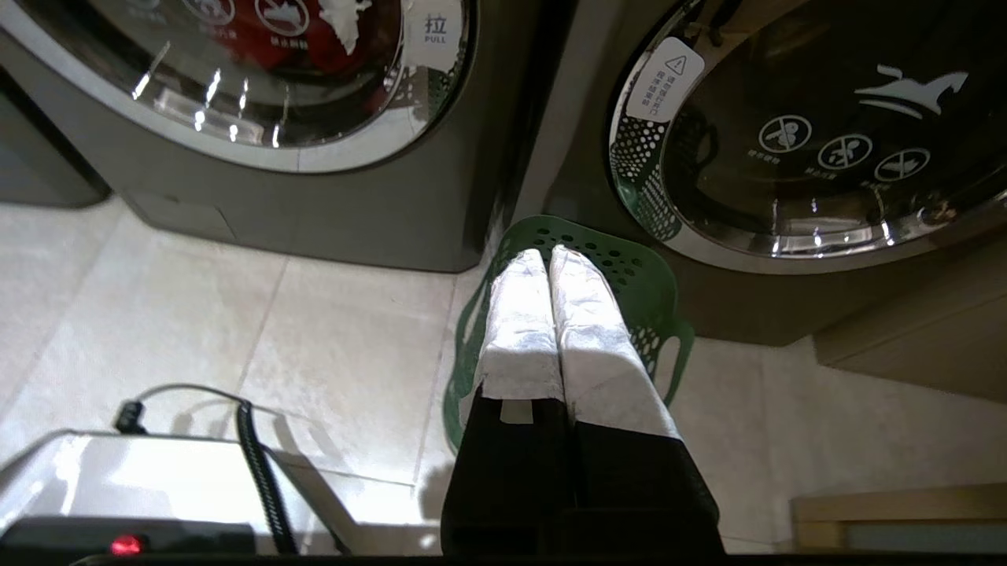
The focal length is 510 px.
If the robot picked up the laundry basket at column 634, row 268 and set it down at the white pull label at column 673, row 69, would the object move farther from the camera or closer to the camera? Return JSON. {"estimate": "closer"}
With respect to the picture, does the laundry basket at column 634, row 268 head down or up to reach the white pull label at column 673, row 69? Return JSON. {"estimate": "up"}
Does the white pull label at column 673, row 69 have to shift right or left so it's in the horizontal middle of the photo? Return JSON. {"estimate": "left"}
